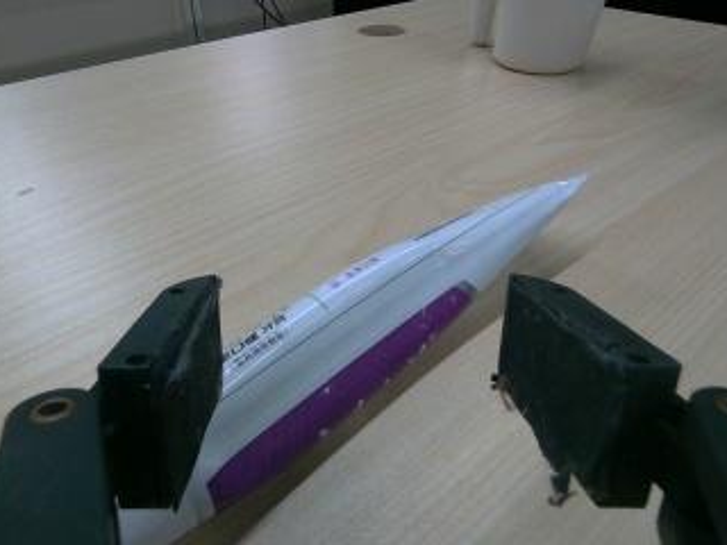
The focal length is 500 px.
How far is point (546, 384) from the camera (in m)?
0.08
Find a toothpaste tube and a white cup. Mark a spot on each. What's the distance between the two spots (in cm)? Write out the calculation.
Toothpaste tube: pixel (316, 357), depth ~ 13.4 cm
White cup: pixel (537, 30), depth ~ 35.6 cm
Offset across the image ~ 25.4 cm
Depth offset = 35.6 - 13.4 = 22.2 cm
Distance = sqrt(offset across the image**2 + depth offset**2) = sqrt(25.4**2 + 22.2**2) = 33.7 cm
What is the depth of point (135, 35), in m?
1.47
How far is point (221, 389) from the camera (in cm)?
12.1
